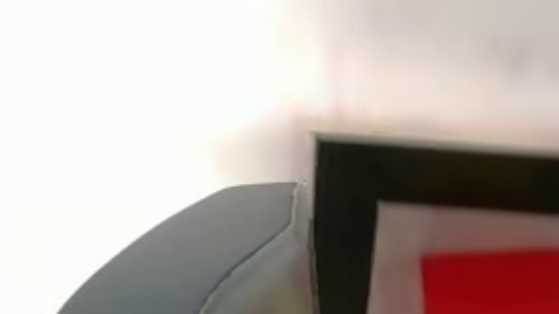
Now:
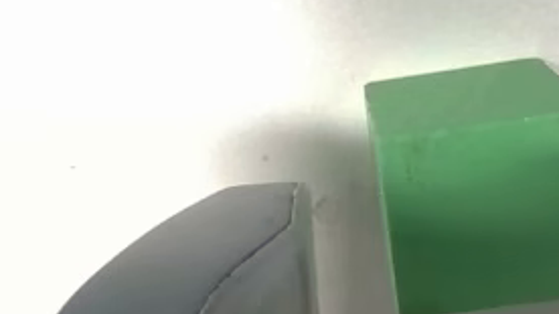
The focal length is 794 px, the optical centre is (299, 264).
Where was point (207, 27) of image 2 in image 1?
out of view
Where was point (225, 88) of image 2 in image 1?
out of view
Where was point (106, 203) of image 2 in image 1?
out of view
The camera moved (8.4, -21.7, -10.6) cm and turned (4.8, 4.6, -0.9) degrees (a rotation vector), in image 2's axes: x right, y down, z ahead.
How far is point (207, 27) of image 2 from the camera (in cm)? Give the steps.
In image 1: out of view, so can't triangulate
Estimated depth ≈ 17.7 cm
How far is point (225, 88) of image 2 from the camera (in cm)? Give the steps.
In image 1: out of view, so can't triangulate
Estimated depth ≈ 18.3 cm
